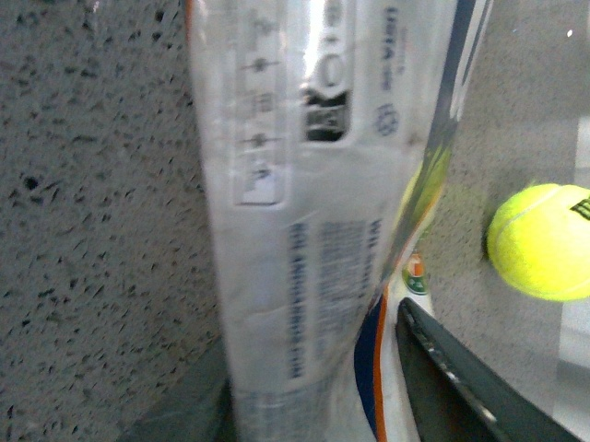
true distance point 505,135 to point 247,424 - 24 centimeters.
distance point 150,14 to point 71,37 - 2 centimeters.
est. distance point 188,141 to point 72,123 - 3 centimeters.
